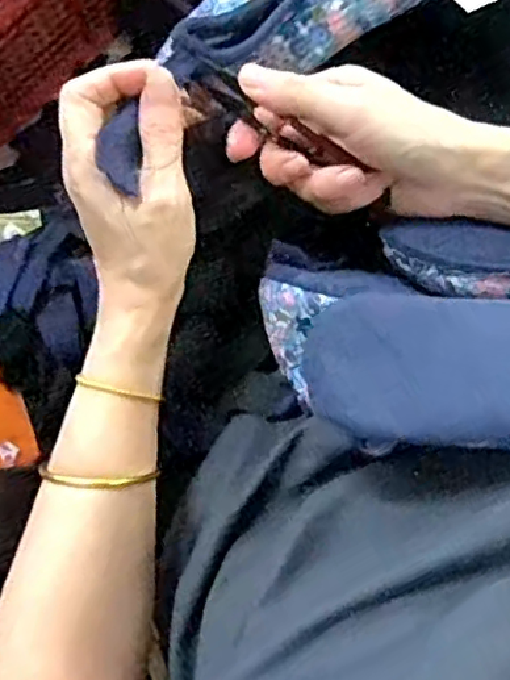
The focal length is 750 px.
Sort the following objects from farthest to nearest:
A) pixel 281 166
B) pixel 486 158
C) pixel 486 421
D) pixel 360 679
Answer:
pixel 281 166
pixel 486 158
pixel 486 421
pixel 360 679

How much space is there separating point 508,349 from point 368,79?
0.506 feet

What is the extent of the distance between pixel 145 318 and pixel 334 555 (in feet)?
0.486

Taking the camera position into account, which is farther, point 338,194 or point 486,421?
point 338,194

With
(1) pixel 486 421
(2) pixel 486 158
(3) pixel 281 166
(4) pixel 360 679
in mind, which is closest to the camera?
(4) pixel 360 679

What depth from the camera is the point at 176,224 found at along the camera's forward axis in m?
0.366

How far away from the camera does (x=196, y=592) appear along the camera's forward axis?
387 mm

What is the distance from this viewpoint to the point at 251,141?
0.392m

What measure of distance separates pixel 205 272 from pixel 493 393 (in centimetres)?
21.3

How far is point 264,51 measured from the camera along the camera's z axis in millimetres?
406

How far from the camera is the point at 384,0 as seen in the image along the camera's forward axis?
404 millimetres

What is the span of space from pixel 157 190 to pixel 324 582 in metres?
0.195

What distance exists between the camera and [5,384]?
0.498 metres

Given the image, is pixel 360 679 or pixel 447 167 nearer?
pixel 360 679

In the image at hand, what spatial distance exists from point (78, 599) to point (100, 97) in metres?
0.241

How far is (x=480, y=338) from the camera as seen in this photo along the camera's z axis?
0.310m

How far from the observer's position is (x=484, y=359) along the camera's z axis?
305 mm

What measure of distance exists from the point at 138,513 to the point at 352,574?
0.472 ft

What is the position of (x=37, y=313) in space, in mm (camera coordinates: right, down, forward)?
(-140, -18, 498)

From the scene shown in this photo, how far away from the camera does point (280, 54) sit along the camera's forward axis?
0.406 meters

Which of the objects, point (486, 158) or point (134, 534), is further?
point (134, 534)

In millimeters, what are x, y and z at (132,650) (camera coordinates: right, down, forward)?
(-59, 151, 382)

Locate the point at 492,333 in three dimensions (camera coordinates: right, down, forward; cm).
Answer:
(10.2, -0.3, 31.3)
